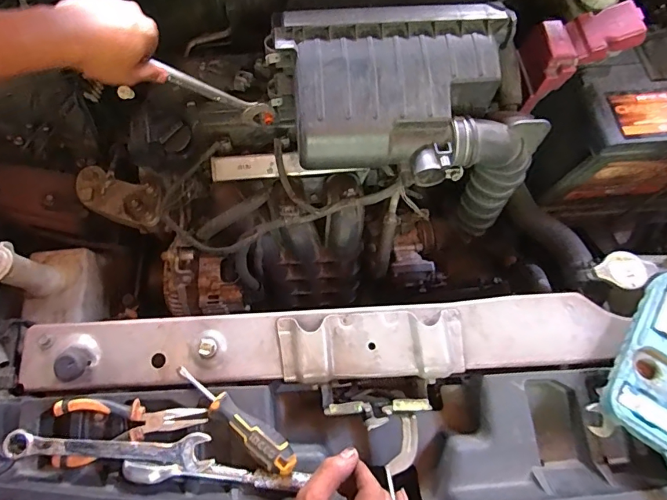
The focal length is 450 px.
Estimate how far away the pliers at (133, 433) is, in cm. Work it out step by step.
Edge pixels: (52, 415), (208, 415)
Actual size parallel to the image plane ≈ 15.9 cm
Size in pixels = 208 − 52 = 156 px
Depth = focal length × actual size / size in pixels = 450 × 15.9 / 156 = 45.9 cm
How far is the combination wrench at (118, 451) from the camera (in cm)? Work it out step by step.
Edge pixels: (1, 447), (195, 450)
Actual size parallel to the image plane ≈ 19.1 cm
Size in pixels = √((195 − 1)² + (450 − 447)²) = 194 px
Depth = focal length × actual size / size in pixels = 450 × 19.1 / 194 = 44.3 cm
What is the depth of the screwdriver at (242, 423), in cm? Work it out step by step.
Edge pixels: (182, 366), (290, 474)
Actual size parallel to the image plane ≈ 15.6 cm
Size in pixels = √((290 − 182)² + (474 − 366)²) = 153 px
Depth = focal length × actual size / size in pixels = 450 × 15.6 / 153 = 45.9 cm
